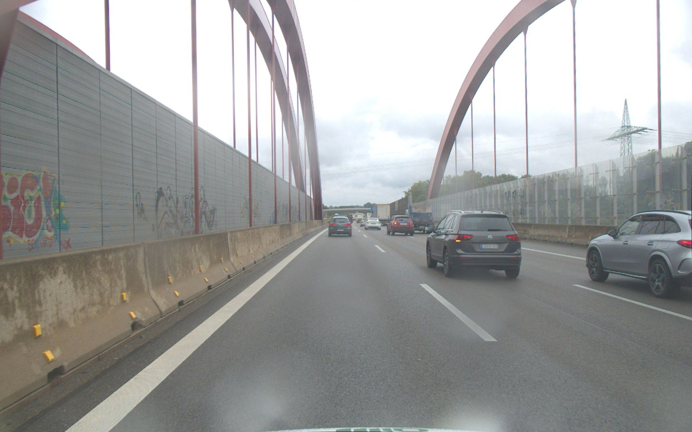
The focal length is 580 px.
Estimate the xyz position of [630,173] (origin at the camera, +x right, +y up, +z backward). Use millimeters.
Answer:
(13135, 1737, -27359)

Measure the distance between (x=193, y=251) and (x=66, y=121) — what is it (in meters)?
3.80

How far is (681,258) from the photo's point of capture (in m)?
10.7

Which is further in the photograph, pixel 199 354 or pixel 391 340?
pixel 391 340

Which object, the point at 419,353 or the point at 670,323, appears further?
the point at 670,323

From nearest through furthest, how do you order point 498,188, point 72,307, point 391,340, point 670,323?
point 72,307 < point 391,340 < point 670,323 < point 498,188

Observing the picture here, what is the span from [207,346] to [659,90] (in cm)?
2695

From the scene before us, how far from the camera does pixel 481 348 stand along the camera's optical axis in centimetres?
670

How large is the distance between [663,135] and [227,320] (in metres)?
25.6

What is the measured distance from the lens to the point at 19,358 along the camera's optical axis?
15.4 feet

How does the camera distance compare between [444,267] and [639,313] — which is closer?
[639,313]

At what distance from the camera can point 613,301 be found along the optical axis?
1056 centimetres

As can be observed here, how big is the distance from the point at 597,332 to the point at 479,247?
205 inches

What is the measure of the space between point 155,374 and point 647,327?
6.53m

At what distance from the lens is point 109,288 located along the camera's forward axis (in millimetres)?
6657

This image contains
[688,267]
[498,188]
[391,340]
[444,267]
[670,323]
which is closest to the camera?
[391,340]

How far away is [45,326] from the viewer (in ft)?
16.9

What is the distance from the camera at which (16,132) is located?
9729 mm

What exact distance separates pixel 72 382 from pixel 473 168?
2531 inches

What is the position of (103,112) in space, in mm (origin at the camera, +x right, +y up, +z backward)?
(-5687, 2178, -13335)

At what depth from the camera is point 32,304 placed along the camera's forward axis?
195 inches

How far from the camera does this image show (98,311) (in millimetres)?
6248

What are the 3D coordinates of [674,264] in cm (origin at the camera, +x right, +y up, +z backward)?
(603, -93, -1088)
